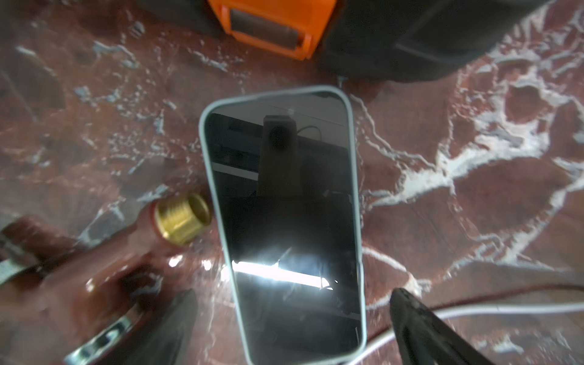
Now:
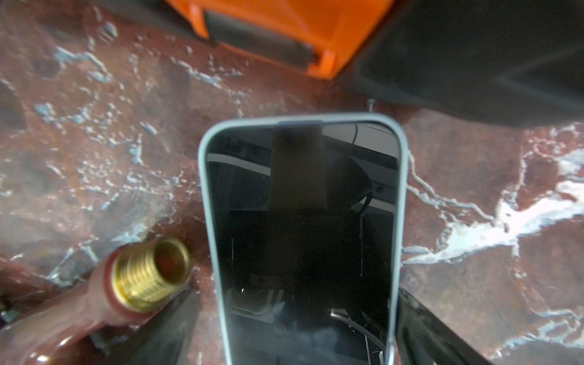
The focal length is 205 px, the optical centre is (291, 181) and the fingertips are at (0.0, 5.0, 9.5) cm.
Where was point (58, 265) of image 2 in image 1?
[89, 226]
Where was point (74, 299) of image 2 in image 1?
[122, 238]
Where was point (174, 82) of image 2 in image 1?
[190, 67]
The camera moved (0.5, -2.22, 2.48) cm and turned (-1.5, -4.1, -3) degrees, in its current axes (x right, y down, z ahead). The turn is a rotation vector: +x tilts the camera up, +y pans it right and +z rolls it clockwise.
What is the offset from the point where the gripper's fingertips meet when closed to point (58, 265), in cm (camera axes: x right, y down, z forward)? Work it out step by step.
Match in image 1: (89, 226)
Lens distortion: small
Corrected for the turn = (89, 226) rotated by (1.5, 4.1, 3) degrees = (115, 208)
Parallax in x = 115 - 58 = 57 px
Pixels from centre = 115 - 291 = -176 px
Depth = (focal length * move right - pixels from centre * move ahead) / parallax = (205 * 0.5 - (-176) * 2.48) / 57 = (102.5 - (-436.48)) / 57 = 538.98 / 57 = 9.5 cm
Right of the camera ~ -10.9 cm
Down from the camera ~ 3.7 cm
From the fingertips = (right, down, depth) - fingertips = (-10.9, 3.7, 9.5) - (0.0, 5.0, 9.5) = (-10.9, -1.3, 0.0) cm
Between the fingers? no
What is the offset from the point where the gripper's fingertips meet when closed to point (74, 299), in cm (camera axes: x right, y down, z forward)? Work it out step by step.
Match in image 1: (122, 238)
Lens distortion: small
Corrected for the turn = (122, 238) rotated by (1.5, 4.1, 3) degrees = (144, 221)
Parallax in y = 221 - 299 = -78 px
Pixels from centre = 221 - 181 = 40 px
Depth = (focal length * move down - pixels from centre * move ahead) / parallax = (205 * (-2.22) - 40 * 2.48) / (-78) = (-455.1 - 99.2) / (-78) = -554.3 / (-78) = 7.1 cm
Right of the camera ~ -7.6 cm
Down from the camera ~ 3.9 cm
From the fingertips = (right, down, depth) - fingertips = (-7.6, 3.9, 7.1) - (0.0, 5.0, 9.5) = (-7.6, -1.1, -2.4) cm
Between the fingers? no
